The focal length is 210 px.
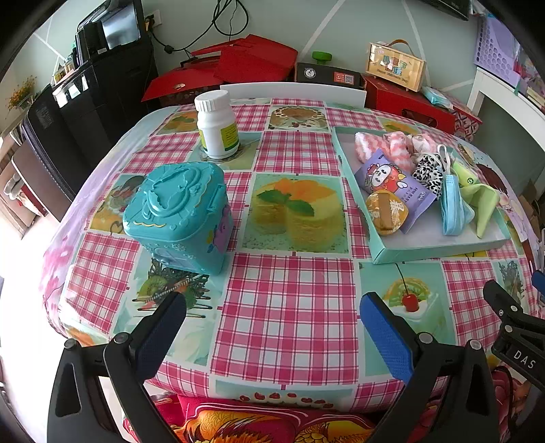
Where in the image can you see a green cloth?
[483, 204]

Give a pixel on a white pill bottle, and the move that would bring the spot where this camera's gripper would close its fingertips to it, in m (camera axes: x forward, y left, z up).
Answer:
(218, 124), offset (0.125, 0.074, 0.187)

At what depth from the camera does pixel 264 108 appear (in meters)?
0.40

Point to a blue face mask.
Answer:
[453,204]

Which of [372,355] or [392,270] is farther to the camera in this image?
[392,270]

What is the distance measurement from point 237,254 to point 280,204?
0.262ft

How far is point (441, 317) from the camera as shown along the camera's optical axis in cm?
15.3

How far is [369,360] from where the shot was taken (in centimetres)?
14.2

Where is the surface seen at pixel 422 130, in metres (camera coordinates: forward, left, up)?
(0.373, -0.379, 0.262)

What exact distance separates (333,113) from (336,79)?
0.16 metres

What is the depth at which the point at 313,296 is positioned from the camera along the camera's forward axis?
18.4cm

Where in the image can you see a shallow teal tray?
(429, 254)

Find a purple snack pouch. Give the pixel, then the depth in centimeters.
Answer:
(391,184), 21.7 centimeters

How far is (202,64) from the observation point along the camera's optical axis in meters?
0.51

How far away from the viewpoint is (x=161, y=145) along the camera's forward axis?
343 mm

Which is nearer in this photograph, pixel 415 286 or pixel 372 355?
pixel 372 355

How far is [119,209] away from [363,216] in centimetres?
32.8

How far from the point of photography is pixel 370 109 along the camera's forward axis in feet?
1.37

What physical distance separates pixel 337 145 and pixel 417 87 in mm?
549

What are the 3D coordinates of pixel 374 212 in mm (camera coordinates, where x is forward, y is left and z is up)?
(208, -112, 24)

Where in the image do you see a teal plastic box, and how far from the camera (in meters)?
[180,214], 0.135 meters

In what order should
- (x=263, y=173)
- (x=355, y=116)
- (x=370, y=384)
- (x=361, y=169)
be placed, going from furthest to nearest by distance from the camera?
(x=355, y=116), (x=263, y=173), (x=361, y=169), (x=370, y=384)

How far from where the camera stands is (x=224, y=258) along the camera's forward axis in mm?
213
